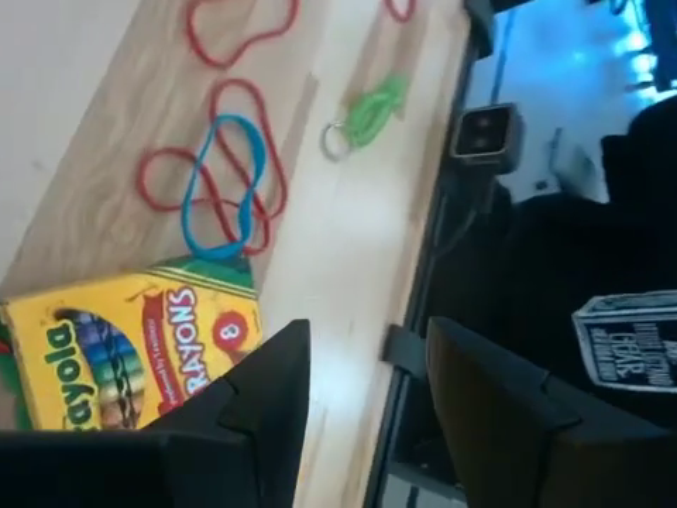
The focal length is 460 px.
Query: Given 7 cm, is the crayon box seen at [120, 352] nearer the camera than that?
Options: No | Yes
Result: No
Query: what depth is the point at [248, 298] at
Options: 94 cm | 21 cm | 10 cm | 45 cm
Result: 21 cm
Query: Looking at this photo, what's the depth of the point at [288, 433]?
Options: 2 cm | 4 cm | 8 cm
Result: 8 cm
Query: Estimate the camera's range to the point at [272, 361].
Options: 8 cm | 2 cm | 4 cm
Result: 8 cm
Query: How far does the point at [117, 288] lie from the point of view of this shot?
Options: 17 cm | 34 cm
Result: 17 cm
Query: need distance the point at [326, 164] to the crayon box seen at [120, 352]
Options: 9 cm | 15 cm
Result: 15 cm
